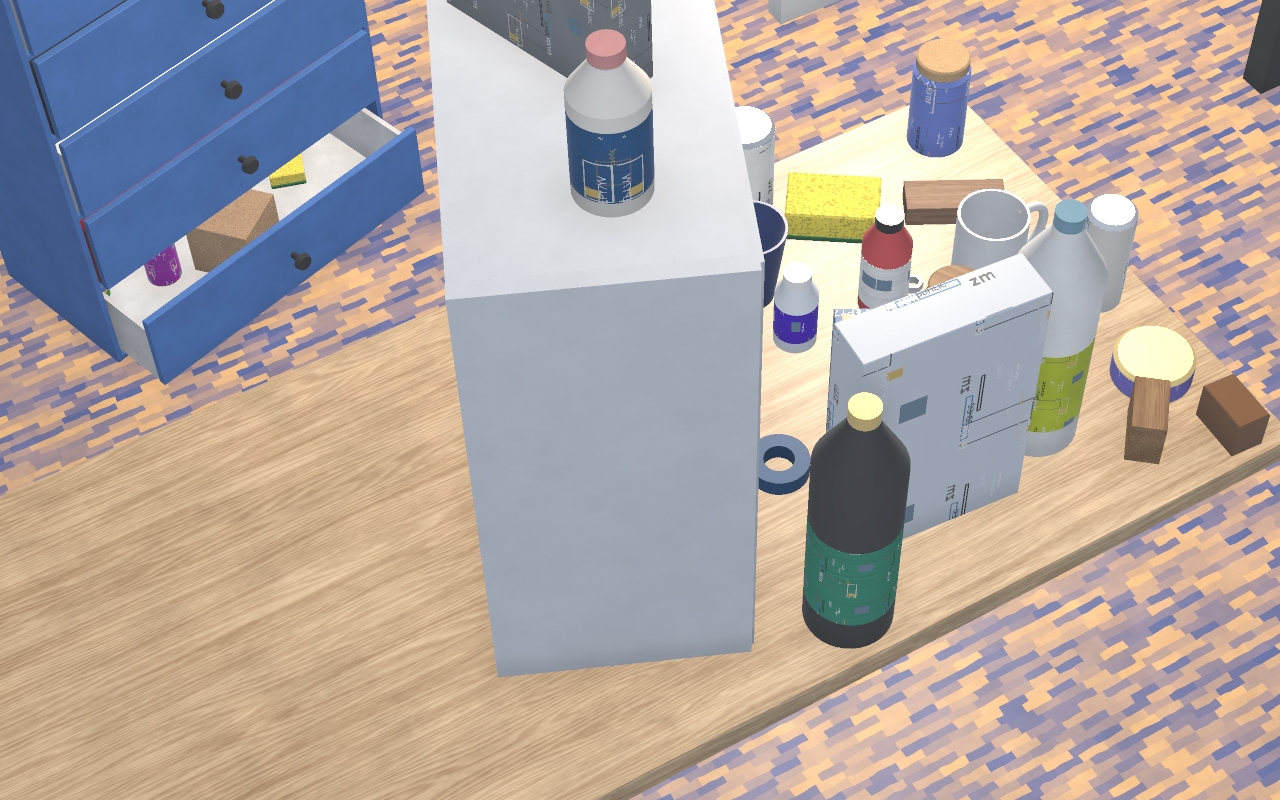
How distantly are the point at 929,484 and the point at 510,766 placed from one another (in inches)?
18.96

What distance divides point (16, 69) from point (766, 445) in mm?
1235

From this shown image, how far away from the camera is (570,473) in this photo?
6.046 ft

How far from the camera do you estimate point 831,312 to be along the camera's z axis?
2.35 meters

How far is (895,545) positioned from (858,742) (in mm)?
923

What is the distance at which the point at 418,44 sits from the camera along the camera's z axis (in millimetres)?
3729

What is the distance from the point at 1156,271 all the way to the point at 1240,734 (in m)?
0.81

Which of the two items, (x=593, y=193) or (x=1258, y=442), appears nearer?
(x=593, y=193)

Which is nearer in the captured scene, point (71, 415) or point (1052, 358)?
point (1052, 358)

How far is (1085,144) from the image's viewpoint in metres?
3.54

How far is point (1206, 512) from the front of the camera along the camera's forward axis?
3.07m

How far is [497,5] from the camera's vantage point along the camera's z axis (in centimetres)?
182.3

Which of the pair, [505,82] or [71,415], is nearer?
[505,82]

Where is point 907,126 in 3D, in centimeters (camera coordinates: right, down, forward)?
(30.5, -31.2, 250.1)

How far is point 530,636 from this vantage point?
202.6 cm

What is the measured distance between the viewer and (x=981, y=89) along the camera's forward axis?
3624mm

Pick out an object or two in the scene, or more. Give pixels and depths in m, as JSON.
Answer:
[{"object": "box", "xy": [951, 383], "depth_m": 1.999}]

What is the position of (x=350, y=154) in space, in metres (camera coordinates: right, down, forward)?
(-0.468, -0.397, 3.547)
